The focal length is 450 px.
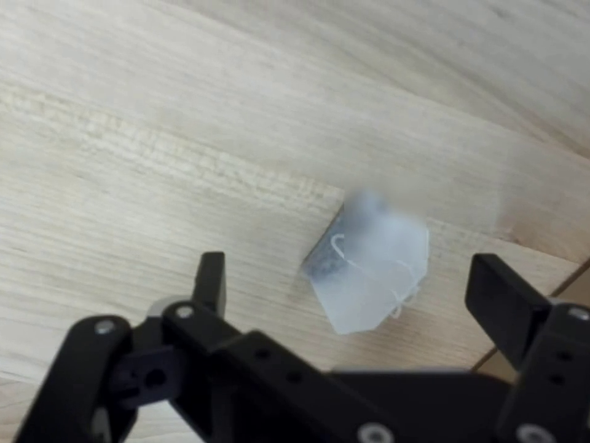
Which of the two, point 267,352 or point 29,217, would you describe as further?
point 29,217

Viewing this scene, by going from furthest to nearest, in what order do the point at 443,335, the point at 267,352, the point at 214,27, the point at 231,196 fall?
the point at 443,335 → the point at 231,196 → the point at 214,27 → the point at 267,352

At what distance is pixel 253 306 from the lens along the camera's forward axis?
19.4 centimetres

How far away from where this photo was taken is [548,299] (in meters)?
0.131

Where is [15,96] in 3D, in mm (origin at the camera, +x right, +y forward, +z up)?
(-98, 151, 44)

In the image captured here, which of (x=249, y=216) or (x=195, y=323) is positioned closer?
(x=195, y=323)

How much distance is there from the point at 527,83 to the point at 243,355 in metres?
0.150

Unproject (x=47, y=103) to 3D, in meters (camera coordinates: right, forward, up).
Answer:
(-0.087, 0.153, 0.042)

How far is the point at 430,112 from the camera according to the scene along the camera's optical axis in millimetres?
173

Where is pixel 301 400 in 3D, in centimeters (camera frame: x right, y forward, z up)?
(0.1, 7.9, -3.1)

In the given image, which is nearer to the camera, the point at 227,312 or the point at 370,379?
the point at 370,379

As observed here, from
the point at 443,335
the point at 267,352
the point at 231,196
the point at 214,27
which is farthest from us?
the point at 443,335

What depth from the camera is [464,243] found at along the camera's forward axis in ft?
0.643

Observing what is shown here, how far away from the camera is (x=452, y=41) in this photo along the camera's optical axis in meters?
0.165

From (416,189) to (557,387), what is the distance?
107 mm

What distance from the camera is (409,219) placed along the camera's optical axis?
188mm

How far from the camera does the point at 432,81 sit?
0.169 meters

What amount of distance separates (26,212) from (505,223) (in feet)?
0.632

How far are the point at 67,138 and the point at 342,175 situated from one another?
104 millimetres

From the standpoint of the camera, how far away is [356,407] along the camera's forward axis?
75mm

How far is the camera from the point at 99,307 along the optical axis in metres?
0.185

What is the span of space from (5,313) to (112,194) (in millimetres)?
72
